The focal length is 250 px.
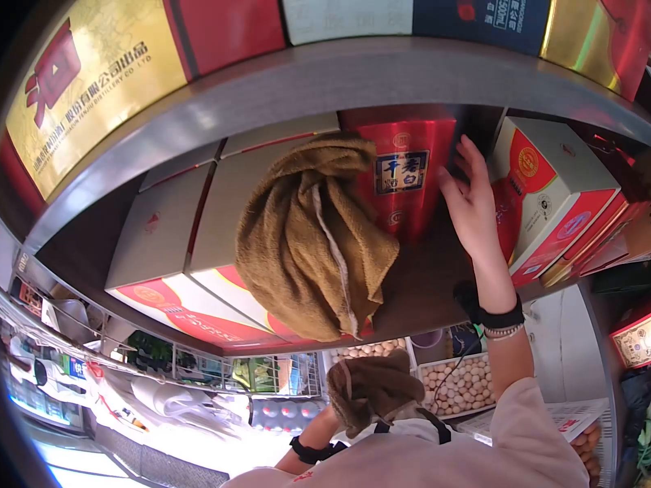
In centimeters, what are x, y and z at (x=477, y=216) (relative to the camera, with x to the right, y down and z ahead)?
(15.3, -2.9, 22.0)

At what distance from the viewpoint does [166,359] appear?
1.256 feet

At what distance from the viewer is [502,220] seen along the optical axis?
11.05 inches

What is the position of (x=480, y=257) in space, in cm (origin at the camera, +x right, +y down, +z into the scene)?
(16.2, 1.3, 22.7)

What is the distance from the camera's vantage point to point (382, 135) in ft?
0.841

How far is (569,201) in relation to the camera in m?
0.155

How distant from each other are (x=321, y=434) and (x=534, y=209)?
449 millimetres

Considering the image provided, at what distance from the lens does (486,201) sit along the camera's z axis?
21.9 cm

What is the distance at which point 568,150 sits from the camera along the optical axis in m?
0.176

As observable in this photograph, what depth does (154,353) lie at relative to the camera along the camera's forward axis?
38.3cm

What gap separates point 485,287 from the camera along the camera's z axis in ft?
0.791

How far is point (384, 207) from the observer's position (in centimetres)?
35.4

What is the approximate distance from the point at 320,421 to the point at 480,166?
0.429 m

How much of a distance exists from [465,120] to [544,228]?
0.772ft

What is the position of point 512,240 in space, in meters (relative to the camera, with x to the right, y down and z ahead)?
(0.247, -0.007, 0.268)
